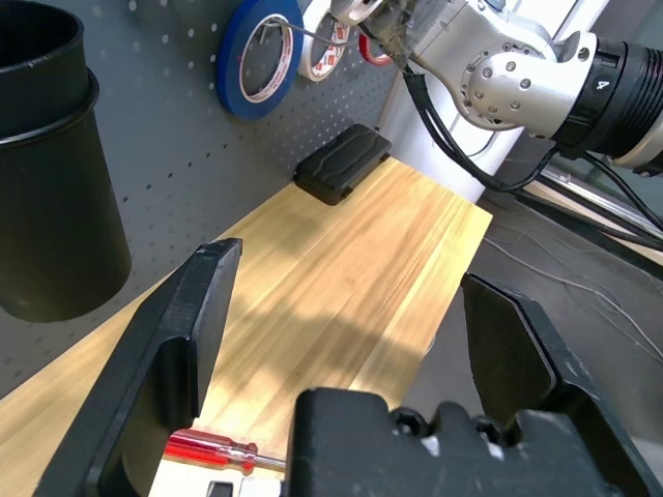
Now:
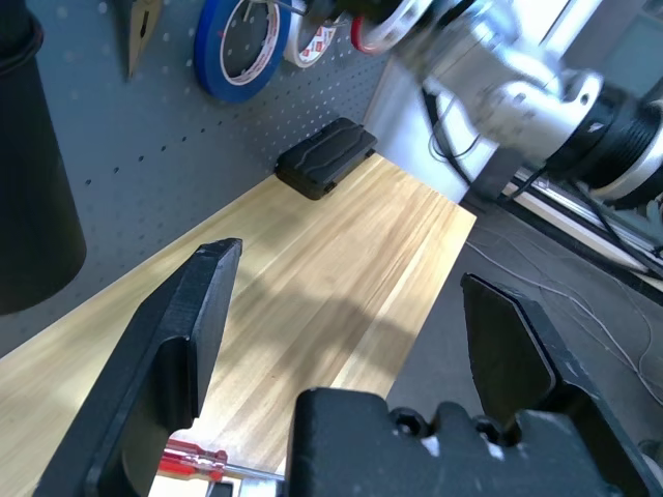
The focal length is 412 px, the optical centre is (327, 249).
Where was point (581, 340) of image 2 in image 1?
[609, 335]
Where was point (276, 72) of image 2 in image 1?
[291, 87]
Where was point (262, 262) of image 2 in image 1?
[284, 267]
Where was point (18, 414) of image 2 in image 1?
[69, 411]
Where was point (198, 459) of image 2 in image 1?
[231, 450]
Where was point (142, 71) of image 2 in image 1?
[170, 97]
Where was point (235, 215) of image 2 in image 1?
[257, 223]
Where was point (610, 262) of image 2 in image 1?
[637, 254]
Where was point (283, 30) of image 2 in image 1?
[296, 49]
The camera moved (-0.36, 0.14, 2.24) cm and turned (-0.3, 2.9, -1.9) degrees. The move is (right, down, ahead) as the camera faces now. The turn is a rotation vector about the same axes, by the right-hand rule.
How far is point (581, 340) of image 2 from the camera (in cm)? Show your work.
Match in image 1: (609, 335)
Lens distortion: small
With the camera's turn undone = (609, 335) rotated by (0.3, -2.9, 1.9) degrees = (576, 339)
Disparity in x = 576 - 581 = -5 px, too small to triangulate
Depth by eye ~ 157.7 cm
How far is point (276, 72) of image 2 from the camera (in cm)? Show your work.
Match in image 1: (291, 87)
Lens distortion: small
With the camera's turn undone = (291, 87) rotated by (0.3, -2.9, 1.9) degrees = (275, 82)
Disparity in y = 82 - 72 = 10 px
Pixels from centre = 82 - 249 = -167 px
Depth = (focal length * move down - pixels from centre * move ahead) / disparity = (412 * 0.14 - (-167) * 2.24) / 10 = (57.68 - (-374.08)) / 10 = 431.76 / 10 = 43.2 cm
